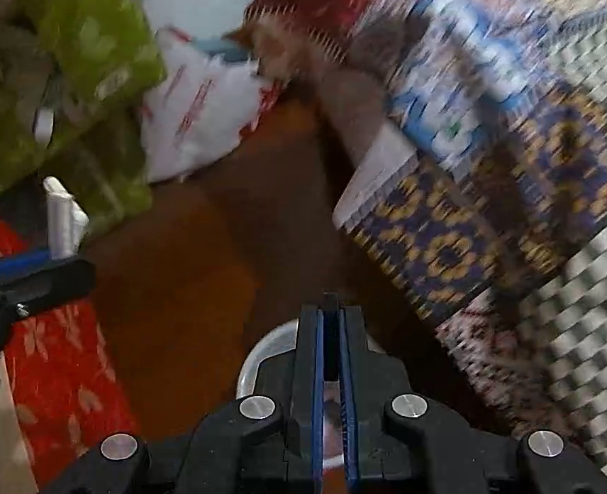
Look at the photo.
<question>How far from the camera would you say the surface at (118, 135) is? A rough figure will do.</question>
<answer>Maybe 788 mm.</answer>
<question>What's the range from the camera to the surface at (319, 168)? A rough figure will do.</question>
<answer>Close to 896 mm.</answer>
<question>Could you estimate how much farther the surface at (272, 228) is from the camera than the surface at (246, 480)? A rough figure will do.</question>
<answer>by 775 mm</answer>
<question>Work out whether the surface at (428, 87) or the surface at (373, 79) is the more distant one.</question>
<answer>Probably the surface at (373, 79).</answer>
